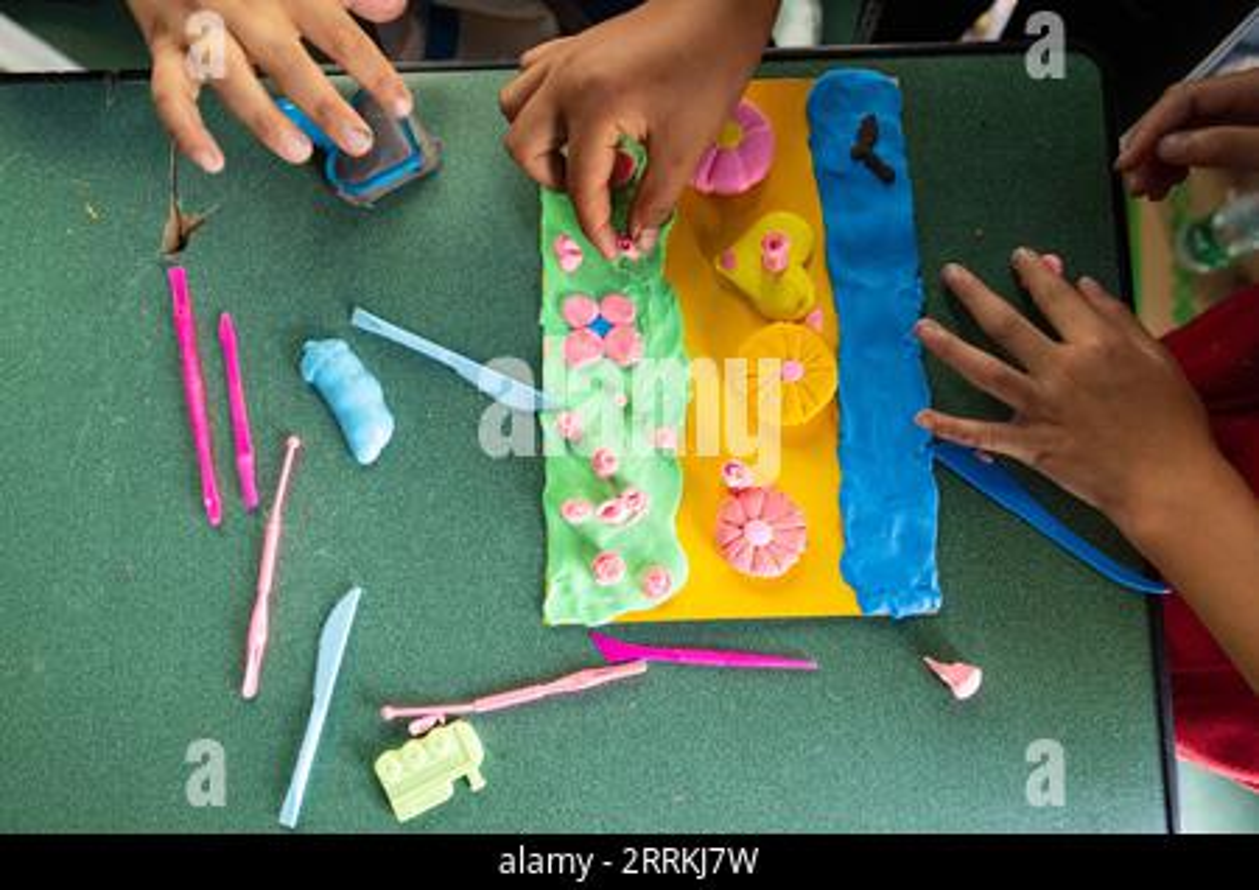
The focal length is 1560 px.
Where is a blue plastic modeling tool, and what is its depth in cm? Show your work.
Location: (320, 698)
Edge pixels: (286, 827), (353, 589)
Span in pixels = √((353 − 286)² + (827 − 589)²) = 247 px
Actual span ≈ 11.6 cm
Distance from the camera = focal length × actual span ÷ span in pixels = 1560 × 11.6 ÷ 247 = 73.3 cm
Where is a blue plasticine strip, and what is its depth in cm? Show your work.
Location: (877, 345)
Edge pixels: (854, 71), (899, 614)
Span in pixels = √((899 − 854)² + (614 − 71)²) = 545 px
Actual span ≈ 26.6 cm
Distance from the camera = focal length × actual span ÷ span in pixels = 1560 × 26.6 ÷ 545 = 76.1 cm
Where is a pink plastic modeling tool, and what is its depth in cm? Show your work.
Location: (194, 390)
Edge pixels: (174, 267), (216, 524)
Span in pixels = √((216 − 174)² + (524 − 267)²) = 260 px
Actual span ≈ 12.8 cm
Distance from the camera = focal length × actual span ÷ span in pixels = 1560 × 12.8 ÷ 260 = 76.8 cm
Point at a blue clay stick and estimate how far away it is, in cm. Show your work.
Location: (351, 396)
Edge pixels: (317, 340), (379, 454)
Span in pixels = √((379 − 317)² + (454 − 340)²) = 130 px
Actual span ≈ 6.3 cm
Distance from the camera = focal length × actual span ÷ span in pixels = 1560 × 6.3 ÷ 130 = 75.6 cm
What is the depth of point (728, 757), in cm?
72.8
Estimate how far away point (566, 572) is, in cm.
74.4
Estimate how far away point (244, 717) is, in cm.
73.1
